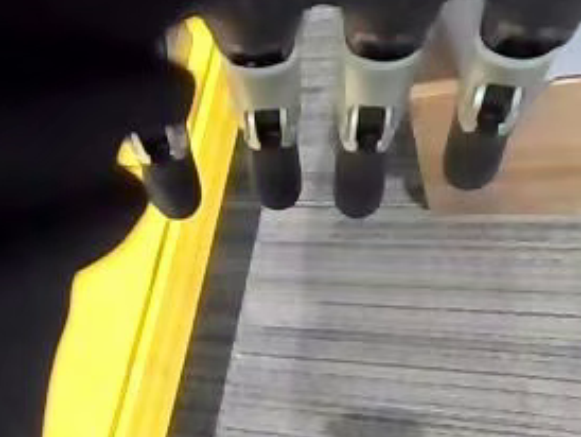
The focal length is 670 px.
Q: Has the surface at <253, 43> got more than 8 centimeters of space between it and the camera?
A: yes
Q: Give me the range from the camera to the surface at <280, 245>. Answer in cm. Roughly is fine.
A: 71 centimeters
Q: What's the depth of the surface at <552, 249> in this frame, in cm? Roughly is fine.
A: 65 centimeters
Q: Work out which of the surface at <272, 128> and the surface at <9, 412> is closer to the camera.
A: the surface at <9, 412>
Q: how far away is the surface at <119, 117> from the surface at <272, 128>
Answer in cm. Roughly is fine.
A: 12 centimeters
